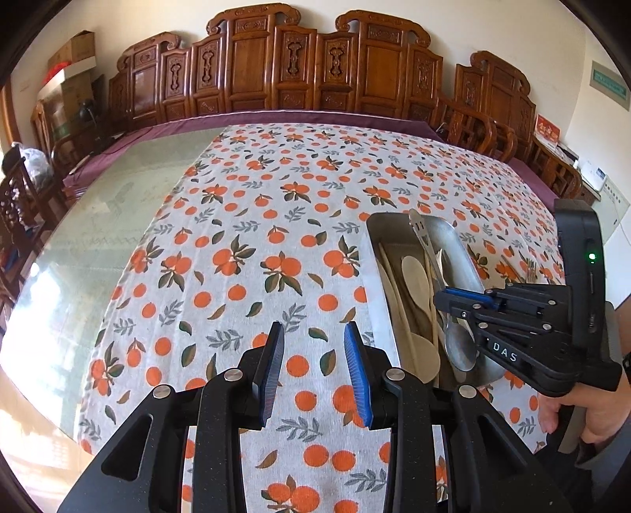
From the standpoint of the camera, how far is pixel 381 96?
1.023 m

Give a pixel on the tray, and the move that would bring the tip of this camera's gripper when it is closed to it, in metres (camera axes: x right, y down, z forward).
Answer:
(381,302), offset (0.059, -0.005, 0.078)

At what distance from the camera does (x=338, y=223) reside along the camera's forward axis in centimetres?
33.9

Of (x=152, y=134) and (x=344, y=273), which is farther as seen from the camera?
(x=152, y=134)

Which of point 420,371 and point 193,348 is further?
point 193,348

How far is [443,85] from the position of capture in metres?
0.955

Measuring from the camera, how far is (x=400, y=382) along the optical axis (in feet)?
0.241

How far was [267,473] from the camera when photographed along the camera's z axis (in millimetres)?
148

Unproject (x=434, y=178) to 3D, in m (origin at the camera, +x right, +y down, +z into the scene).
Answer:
(0.261, -0.197, 0.458)

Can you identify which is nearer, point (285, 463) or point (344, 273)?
point (285, 463)

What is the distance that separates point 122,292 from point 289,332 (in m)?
0.230

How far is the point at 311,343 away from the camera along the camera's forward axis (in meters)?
0.229

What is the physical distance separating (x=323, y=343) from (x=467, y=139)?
109.4cm

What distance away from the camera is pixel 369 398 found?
72mm

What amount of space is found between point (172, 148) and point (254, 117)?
0.618m

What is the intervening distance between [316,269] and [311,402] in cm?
15.1

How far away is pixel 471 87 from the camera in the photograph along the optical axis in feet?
2.947

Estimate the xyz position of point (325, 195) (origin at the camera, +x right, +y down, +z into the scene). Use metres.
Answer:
(0.017, -0.117, 0.379)
